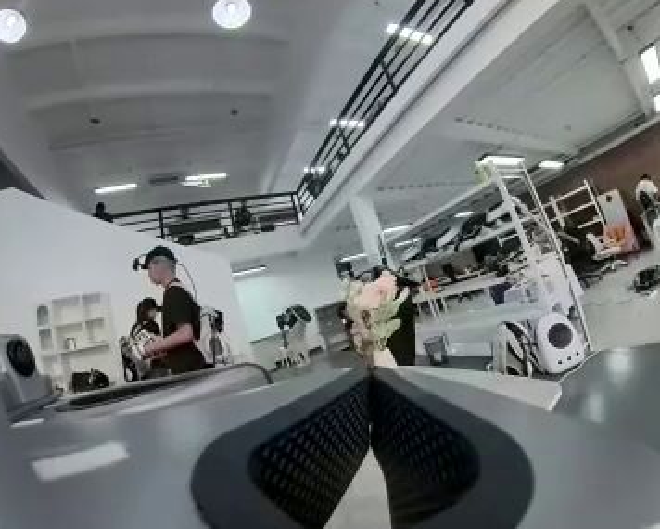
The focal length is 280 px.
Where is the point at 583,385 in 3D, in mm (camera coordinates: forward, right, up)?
(1228, 1487, -784)

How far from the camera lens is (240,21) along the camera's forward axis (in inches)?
117.27

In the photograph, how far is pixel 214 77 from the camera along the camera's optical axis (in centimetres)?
506.7

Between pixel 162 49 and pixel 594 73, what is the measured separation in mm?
6998

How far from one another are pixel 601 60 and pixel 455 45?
2.21 meters

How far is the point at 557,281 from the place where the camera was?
6.948 ft

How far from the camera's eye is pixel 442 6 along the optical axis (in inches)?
80.39

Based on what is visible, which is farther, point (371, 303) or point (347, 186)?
point (347, 186)

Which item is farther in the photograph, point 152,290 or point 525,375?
point 152,290

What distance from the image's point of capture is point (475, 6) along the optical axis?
144.4 centimetres

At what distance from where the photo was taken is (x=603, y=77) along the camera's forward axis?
6.865ft

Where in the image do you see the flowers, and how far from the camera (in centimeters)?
(380,309), 67.8 centimeters

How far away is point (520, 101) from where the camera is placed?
2.59m

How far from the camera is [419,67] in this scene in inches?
84.12

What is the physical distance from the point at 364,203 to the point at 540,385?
3625 mm

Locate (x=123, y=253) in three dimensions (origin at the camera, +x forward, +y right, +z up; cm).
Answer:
(336.7, -273.2, 9.6)

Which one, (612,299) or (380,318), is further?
(612,299)

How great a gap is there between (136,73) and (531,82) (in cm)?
670.2
